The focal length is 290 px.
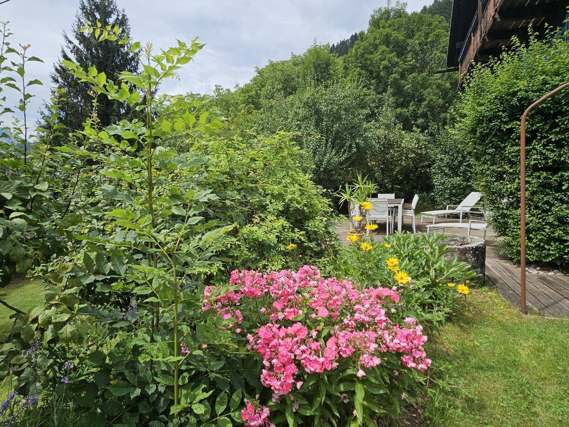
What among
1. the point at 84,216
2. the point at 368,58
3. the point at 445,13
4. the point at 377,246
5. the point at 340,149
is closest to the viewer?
the point at 84,216

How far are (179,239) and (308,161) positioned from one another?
109 inches

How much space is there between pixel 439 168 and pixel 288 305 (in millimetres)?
14064

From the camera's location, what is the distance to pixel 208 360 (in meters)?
1.07

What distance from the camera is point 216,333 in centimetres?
100

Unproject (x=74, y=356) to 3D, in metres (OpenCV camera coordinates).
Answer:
(-0.97, 0.66, 1.34)

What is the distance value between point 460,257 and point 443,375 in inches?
72.4

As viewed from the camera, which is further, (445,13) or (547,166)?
(445,13)

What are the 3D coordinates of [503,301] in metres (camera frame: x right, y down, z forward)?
(2.43, 0.97, 3.22)

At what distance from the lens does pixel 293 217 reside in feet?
8.04

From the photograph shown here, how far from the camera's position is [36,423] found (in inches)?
40.7

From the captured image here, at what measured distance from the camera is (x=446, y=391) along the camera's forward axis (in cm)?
183

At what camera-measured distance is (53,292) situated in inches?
40.0

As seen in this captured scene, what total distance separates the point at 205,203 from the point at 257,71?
77.5ft

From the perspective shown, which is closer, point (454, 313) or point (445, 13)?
point (454, 313)

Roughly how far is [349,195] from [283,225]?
89 cm

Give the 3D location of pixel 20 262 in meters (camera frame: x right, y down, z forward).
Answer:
(-0.84, 0.16, 0.93)

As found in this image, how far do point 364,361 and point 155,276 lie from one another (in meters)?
0.87

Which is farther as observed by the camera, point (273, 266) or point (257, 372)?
point (273, 266)

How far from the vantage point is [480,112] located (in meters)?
4.52

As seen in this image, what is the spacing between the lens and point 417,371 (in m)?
1.96

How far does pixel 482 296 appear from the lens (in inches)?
131

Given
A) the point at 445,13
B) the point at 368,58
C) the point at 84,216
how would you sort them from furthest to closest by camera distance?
the point at 445,13 > the point at 368,58 > the point at 84,216
